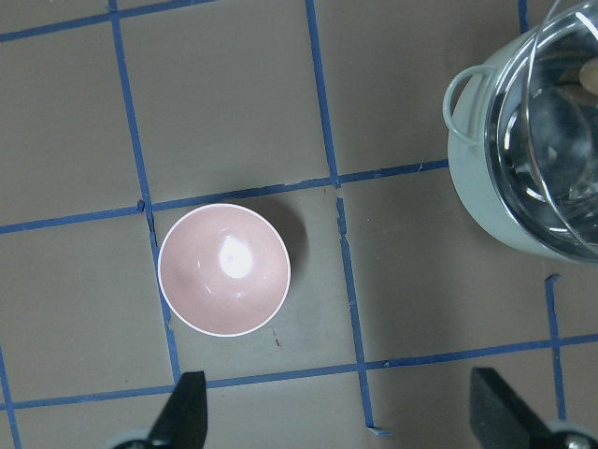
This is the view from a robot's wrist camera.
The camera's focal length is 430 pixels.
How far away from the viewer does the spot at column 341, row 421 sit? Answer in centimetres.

55.7 cm.

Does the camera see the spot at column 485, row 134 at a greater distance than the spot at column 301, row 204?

No.

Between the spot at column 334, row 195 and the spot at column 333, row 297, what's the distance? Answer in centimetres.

12.8 cm.

